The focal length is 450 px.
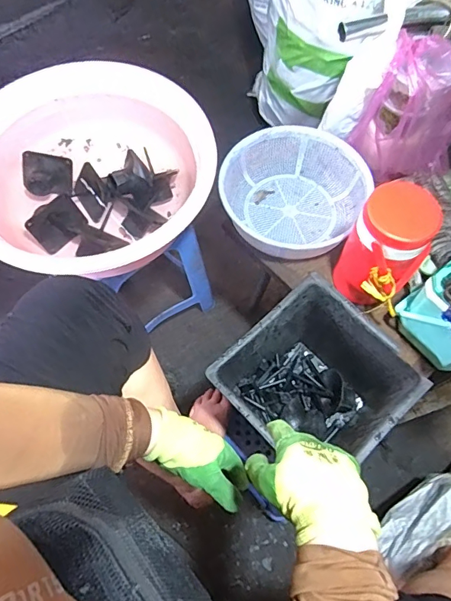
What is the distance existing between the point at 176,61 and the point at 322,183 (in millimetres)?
1107

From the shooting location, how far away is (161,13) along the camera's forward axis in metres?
1.783

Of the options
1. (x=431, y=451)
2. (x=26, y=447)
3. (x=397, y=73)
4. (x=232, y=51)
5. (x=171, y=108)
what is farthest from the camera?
(x=232, y=51)

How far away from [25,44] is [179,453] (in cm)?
175.8

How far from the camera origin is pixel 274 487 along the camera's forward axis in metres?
0.384

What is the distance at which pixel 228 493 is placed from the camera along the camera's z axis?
1.665 feet

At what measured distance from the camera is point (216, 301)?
127.7 centimetres

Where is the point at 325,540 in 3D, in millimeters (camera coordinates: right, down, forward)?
(72, 175, 326)

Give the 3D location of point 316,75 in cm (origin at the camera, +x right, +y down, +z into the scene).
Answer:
(23.5, -58.3, 116.3)

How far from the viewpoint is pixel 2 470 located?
15.58 inches

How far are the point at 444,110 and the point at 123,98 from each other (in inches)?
22.95

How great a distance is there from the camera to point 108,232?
2.631 ft

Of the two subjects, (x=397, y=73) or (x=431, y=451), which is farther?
(x=431, y=451)

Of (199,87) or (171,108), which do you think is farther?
(199,87)

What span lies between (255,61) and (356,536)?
164.8cm

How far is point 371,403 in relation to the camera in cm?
83.9

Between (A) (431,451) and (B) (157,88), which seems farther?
(A) (431,451)

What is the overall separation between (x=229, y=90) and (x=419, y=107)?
1063 mm

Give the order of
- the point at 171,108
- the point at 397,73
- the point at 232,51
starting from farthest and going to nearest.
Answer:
the point at 232,51, the point at 171,108, the point at 397,73

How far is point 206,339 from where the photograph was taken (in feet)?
4.023

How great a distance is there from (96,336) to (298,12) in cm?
93.9

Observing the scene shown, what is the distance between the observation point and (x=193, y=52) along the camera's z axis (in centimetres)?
169.7

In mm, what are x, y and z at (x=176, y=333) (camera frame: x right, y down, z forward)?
(-135, 91, 1240)
